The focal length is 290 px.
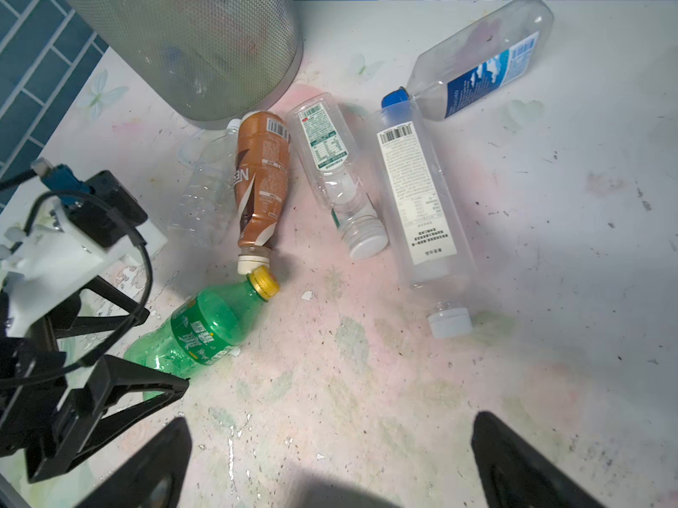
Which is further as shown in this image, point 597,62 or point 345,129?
point 597,62

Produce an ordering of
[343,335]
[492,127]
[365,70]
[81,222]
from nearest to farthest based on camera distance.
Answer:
[81,222], [343,335], [492,127], [365,70]

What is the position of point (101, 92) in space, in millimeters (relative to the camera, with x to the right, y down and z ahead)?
(-425, -268, 506)

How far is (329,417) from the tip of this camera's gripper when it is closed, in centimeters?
18.4

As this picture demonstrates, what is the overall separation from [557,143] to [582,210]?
7.0 cm

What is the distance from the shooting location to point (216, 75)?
333 millimetres

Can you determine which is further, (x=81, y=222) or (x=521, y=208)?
(x=521, y=208)

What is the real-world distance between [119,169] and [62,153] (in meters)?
0.150

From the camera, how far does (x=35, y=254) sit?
0.180m

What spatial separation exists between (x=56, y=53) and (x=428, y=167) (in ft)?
2.361

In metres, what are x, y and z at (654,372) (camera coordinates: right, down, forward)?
(0.237, 0.083, 0.220)

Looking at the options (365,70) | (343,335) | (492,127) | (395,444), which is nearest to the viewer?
(395,444)

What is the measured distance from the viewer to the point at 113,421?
0.577 feet

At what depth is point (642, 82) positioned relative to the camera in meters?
0.299

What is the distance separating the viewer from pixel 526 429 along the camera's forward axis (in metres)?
0.224

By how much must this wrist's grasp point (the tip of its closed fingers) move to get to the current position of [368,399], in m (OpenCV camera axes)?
(0.030, 0.068, 0.162)

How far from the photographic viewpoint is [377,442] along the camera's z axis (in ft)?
0.792

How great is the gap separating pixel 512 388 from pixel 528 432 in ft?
0.099

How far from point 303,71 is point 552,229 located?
35.4cm

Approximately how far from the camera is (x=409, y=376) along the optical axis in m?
0.253

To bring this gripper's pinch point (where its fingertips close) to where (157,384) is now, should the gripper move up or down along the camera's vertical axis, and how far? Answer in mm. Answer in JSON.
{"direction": "down", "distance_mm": 31}

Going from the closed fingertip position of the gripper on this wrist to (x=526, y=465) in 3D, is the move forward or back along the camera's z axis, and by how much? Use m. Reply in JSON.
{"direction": "back", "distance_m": 0.022}

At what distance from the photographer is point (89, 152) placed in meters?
0.459

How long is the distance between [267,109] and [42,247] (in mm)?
298

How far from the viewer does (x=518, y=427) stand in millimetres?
225

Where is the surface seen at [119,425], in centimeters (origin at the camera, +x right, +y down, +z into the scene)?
(-14.4, 10.5, 17.7)

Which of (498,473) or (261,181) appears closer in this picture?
(498,473)
